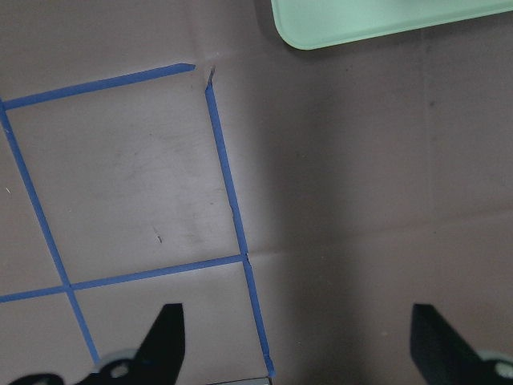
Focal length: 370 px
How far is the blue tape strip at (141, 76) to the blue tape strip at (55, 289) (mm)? about 305mm
